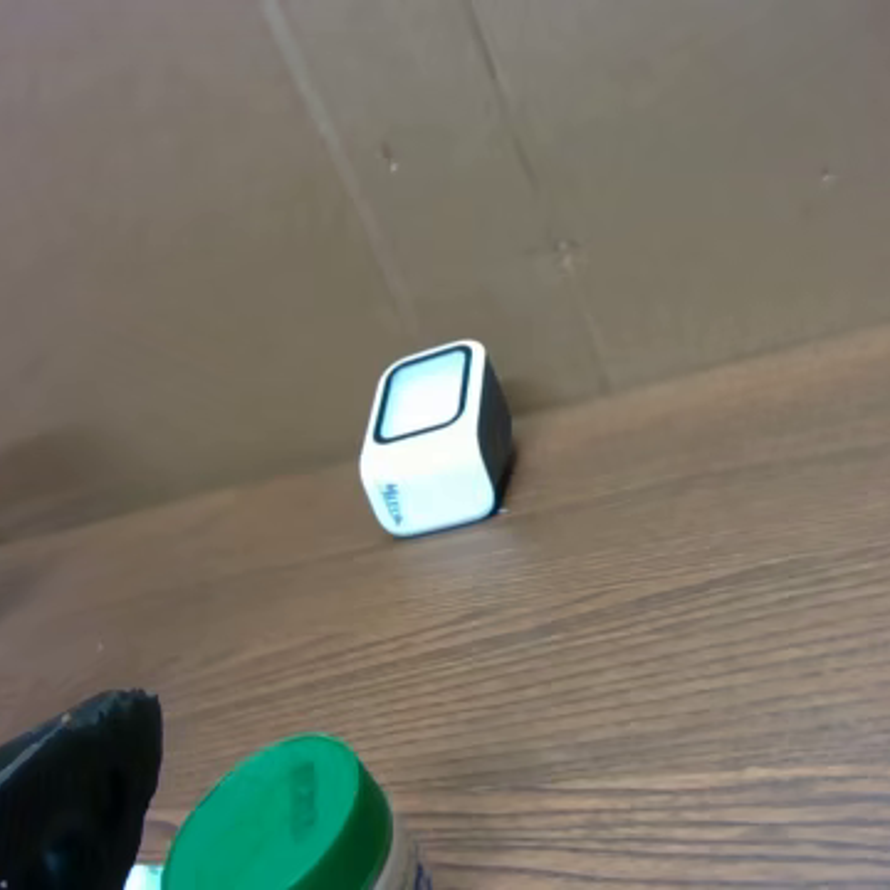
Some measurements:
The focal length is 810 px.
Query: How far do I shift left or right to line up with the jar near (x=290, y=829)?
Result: Left by 0.076 meters.
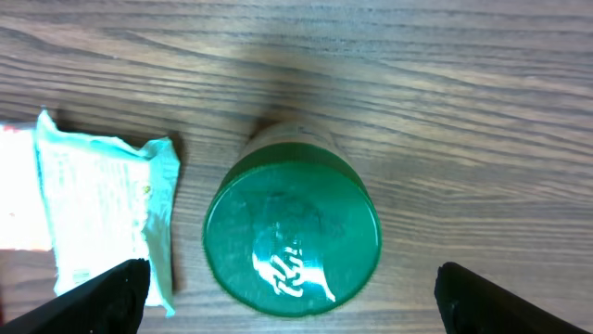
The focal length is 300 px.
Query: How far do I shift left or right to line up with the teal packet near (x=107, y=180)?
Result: Left by 0.102 meters.
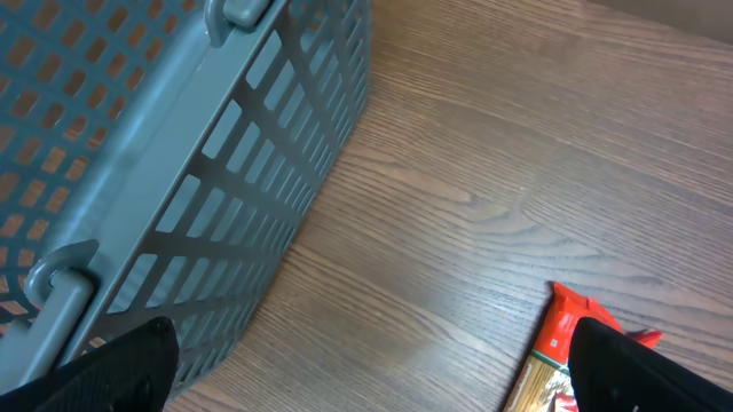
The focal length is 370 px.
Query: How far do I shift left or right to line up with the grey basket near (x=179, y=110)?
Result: Left by 0.059 meters.
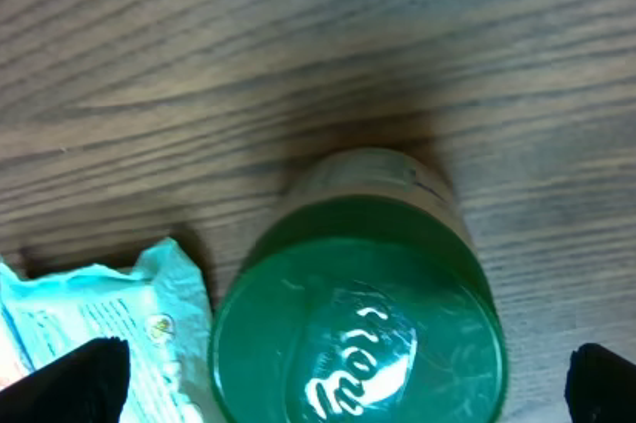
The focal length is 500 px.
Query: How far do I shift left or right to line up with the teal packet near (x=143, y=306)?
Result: Left by 0.072 meters.
